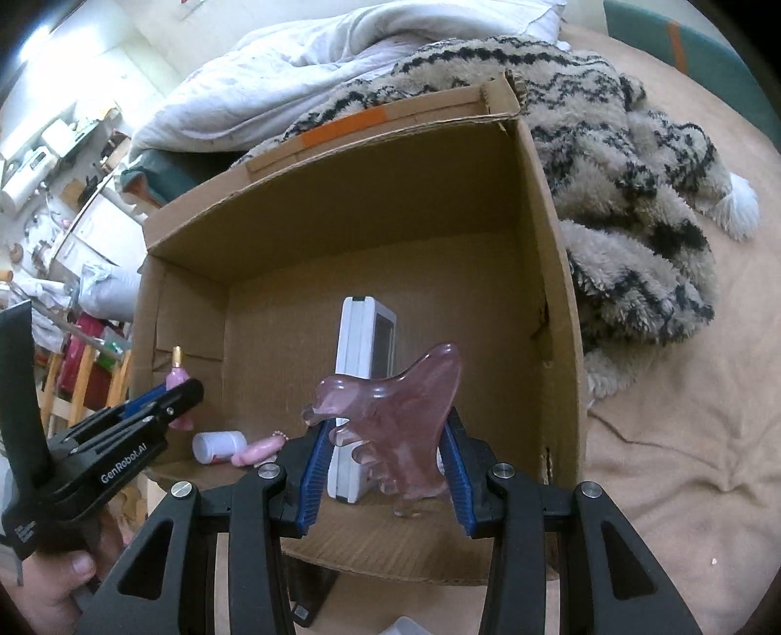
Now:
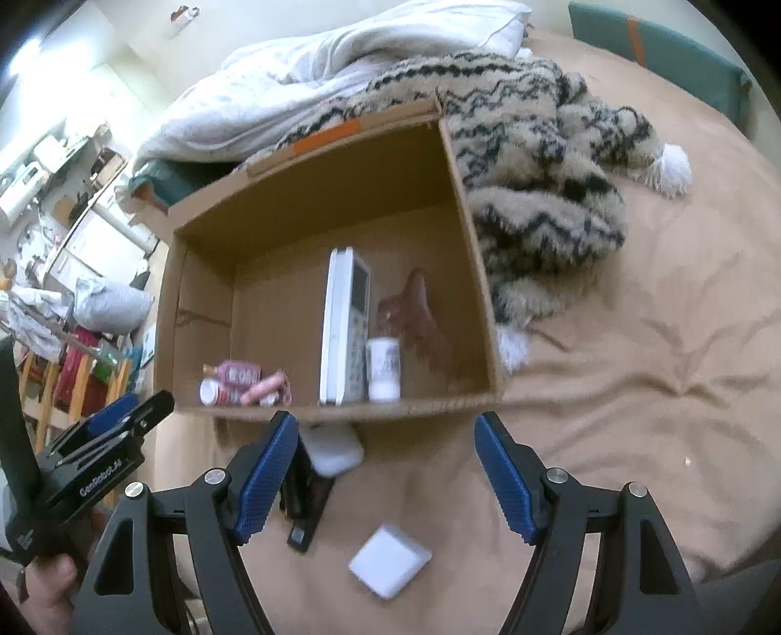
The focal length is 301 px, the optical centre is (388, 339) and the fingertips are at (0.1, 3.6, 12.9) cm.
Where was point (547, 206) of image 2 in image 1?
[636, 260]
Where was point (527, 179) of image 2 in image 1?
[607, 212]
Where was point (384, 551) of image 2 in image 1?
out of view
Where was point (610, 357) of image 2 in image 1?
[671, 455]
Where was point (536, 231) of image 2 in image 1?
[624, 297]
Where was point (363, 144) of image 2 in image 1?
[398, 143]
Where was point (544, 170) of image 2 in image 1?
[629, 204]
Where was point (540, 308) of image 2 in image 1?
[606, 391]
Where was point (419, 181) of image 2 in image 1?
[469, 201]
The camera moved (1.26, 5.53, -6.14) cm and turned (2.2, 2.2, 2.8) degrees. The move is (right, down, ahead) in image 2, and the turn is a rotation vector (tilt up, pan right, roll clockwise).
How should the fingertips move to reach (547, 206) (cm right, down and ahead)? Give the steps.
Same point in image 1: (636, 260)
Lens distortion: too large to triangulate
Depth ≈ 19.3 cm
Right of the camera ≈ 12.3 cm
Down from the camera ≈ -10.3 cm
Offset = (right, down, depth) - fingertips = (12.3, -10.3, 19.3) - (0.1, 3.6, 12.9) = (12.2, -13.9, 6.4) cm
Between the fingers? no
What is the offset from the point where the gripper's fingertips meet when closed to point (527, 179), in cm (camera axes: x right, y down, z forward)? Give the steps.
Same point in image 1: (607, 212)
Lens distortion: too large to triangulate
Depth ≈ 21.6 cm
Right of the camera ≈ 12.2 cm
Down from the camera ≈ -14.0 cm
Offset = (right, down, depth) - fingertips = (12.2, -14.0, 21.6) - (0.1, 3.6, 12.9) = (12.1, -17.6, 8.7) cm
Between the fingers? no
